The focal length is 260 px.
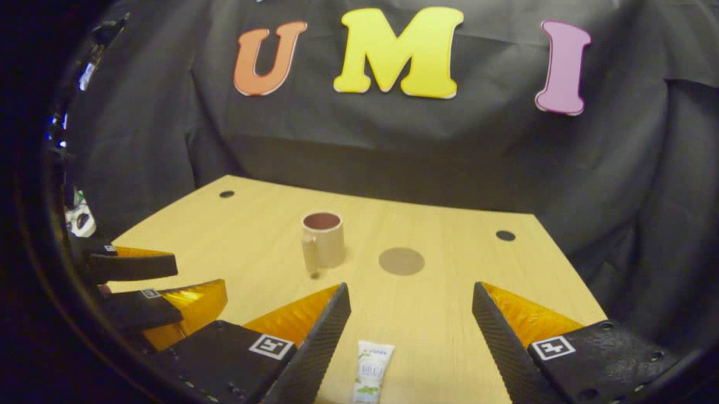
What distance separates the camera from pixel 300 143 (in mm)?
735

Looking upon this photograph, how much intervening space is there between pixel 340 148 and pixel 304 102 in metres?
0.205

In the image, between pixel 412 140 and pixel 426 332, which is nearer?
pixel 426 332

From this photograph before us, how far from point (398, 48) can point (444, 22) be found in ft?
0.520

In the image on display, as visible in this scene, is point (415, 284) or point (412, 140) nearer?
point (415, 284)

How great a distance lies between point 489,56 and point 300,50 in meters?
0.576

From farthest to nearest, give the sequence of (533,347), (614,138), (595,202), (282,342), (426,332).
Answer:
(595,202) → (614,138) → (426,332) → (282,342) → (533,347)

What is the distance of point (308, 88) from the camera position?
680 mm

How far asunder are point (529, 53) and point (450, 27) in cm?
22.9

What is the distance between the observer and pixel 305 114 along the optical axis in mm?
706

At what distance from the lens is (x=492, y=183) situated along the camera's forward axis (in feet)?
2.034

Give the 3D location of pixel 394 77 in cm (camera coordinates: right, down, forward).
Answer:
(8.1, -37.9, 59.0)

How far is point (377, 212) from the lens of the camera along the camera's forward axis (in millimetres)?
664

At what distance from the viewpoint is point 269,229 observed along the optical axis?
1.855 ft

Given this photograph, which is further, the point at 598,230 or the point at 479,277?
the point at 598,230

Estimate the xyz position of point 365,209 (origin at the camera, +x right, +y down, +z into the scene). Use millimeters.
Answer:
(15, 24, 673)

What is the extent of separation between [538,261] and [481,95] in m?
0.487

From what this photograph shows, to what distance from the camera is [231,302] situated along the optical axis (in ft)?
1.158

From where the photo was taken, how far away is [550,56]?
390 millimetres

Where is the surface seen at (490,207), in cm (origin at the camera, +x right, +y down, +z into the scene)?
(38.2, 2.5, 66.0)

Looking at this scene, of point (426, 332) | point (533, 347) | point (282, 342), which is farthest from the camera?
point (426, 332)

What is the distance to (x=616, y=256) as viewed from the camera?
50.4cm

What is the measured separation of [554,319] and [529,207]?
26.84 inches
